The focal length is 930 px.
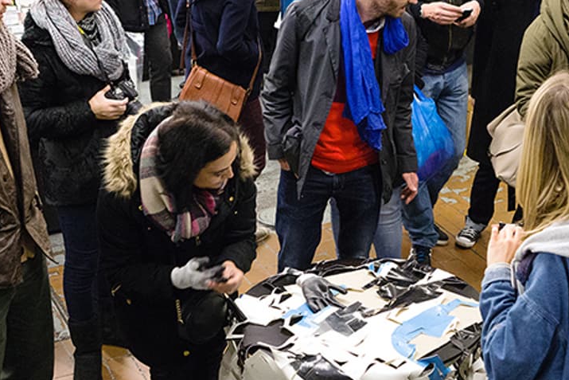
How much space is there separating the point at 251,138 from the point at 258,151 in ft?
0.42

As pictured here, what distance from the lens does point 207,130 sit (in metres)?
2.52

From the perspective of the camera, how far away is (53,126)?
3.35 m

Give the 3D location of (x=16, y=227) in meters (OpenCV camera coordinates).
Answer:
(-0.79, 0.11, 2.83)

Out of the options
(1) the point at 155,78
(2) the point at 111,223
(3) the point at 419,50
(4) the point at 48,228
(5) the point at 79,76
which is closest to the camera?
(2) the point at 111,223

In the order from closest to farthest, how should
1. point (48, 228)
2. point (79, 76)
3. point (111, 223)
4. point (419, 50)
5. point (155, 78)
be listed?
point (111, 223)
point (79, 76)
point (419, 50)
point (48, 228)
point (155, 78)

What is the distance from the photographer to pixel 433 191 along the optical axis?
4.58m

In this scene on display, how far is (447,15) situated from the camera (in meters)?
4.16

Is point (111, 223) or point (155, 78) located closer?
point (111, 223)

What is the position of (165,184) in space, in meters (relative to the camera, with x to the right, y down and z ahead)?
(-0.32, -0.02, 2.55)

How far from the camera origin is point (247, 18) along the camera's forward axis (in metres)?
4.46

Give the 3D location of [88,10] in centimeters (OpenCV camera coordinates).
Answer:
(-72, -66, 346)

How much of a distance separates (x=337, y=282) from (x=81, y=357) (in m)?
1.37

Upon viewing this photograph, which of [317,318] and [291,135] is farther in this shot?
[291,135]

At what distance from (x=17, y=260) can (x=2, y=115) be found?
431 mm

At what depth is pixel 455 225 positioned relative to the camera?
5161 mm

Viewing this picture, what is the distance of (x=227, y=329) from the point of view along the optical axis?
9.20ft

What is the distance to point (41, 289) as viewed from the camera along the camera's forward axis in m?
3.05

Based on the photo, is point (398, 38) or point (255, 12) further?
point (255, 12)

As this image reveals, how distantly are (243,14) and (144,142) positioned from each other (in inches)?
76.3

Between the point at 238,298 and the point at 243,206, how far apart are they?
0.30 meters

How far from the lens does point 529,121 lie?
2083 mm

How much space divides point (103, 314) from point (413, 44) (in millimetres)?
1723
